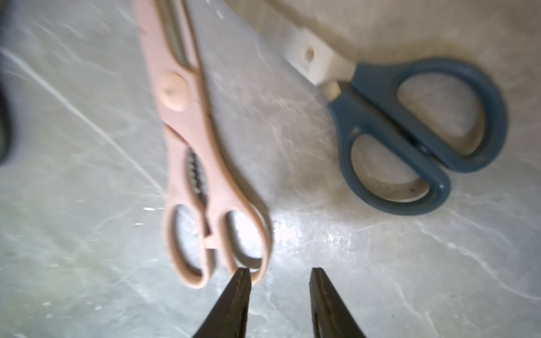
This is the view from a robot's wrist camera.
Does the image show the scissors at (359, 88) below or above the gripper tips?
above
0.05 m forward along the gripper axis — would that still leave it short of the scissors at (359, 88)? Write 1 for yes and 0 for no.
0
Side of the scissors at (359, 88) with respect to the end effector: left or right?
right
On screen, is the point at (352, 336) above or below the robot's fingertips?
below
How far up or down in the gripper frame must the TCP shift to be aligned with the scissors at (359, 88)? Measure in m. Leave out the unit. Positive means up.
+0.080
